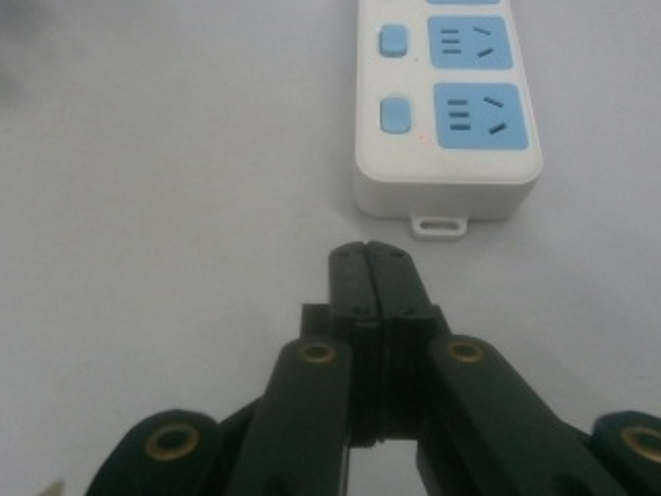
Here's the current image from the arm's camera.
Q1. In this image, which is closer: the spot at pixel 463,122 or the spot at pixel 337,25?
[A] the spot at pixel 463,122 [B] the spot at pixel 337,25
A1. [A] the spot at pixel 463,122

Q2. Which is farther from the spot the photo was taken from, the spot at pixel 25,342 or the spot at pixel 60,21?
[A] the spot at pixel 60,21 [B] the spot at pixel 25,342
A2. [A] the spot at pixel 60,21

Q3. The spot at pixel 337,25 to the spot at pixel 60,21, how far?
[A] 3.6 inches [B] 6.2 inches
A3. [B] 6.2 inches

